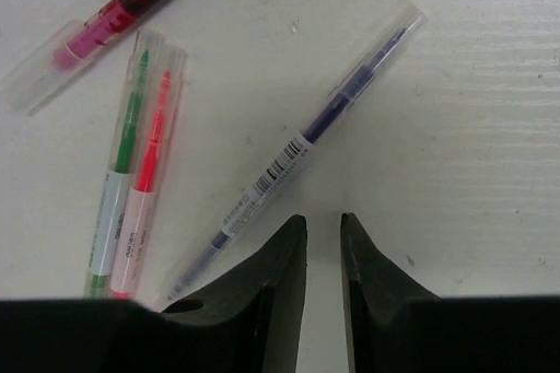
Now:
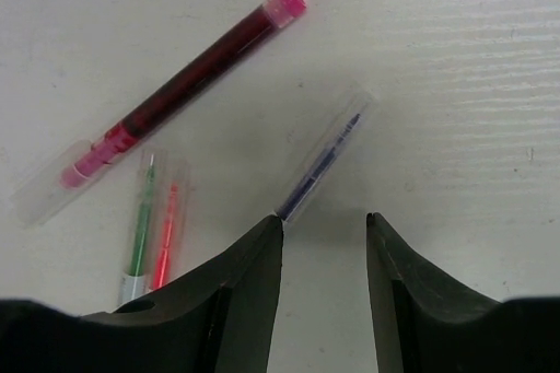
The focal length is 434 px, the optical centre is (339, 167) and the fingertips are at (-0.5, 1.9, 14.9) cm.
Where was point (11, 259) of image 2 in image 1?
out of view
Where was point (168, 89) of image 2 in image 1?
out of view
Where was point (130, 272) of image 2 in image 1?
[115, 169]
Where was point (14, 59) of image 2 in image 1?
out of view
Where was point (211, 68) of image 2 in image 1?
out of view
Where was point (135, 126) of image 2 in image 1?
[131, 1]
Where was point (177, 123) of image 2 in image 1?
[176, 3]
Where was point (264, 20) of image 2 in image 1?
out of view
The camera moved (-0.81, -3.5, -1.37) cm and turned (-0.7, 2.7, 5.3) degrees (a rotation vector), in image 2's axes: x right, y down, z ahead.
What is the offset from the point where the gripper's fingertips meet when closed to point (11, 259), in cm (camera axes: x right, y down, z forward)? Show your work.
In image 1: out of view, so can't triangulate
Depth by eye: about 18.3 cm
Right of the camera: about -14.0 cm
Down from the camera: about 4.0 cm
Offset = (right, down, depth) - fingertips = (-14.0, 4.0, 18.3) - (-0.5, 1.9, 14.9) = (-13.5, 2.1, 3.4) cm
If I closed now, would that point be between the fingertips? no
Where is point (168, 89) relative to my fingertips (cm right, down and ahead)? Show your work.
In image 1: out of view, so can't triangulate
Depth by eye: about 14.4 cm
Right of the camera = (x - centre x) * depth / focal length = (168 - 339) * 14.4 / 434 = -5.7 cm
Down from the camera = (y - centre y) * depth / focal length = (89 - 167) * 14.4 / 434 = -2.6 cm
Offset = (right, down, depth) - fingertips = (-5.7, -2.6, 14.4) - (-0.5, 1.9, 14.9) = (-5.2, -4.5, -0.5) cm
If I closed now, would that point be between the fingertips? no
